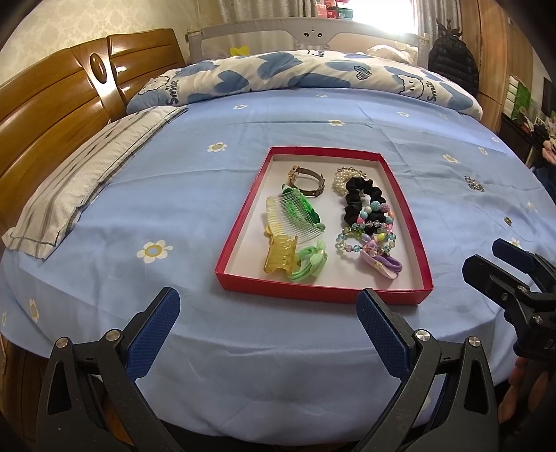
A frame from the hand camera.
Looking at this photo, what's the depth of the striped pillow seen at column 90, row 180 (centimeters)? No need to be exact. approx. 38 centimeters
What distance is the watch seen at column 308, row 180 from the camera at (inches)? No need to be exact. approx. 13 inches
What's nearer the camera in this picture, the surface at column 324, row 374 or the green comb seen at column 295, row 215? the surface at column 324, row 374
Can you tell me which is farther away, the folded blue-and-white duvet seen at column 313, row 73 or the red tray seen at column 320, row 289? the folded blue-and-white duvet
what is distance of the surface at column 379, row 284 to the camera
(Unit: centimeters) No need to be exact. approx. 20 centimeters
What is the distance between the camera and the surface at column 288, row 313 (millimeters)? approx. 186 millimeters
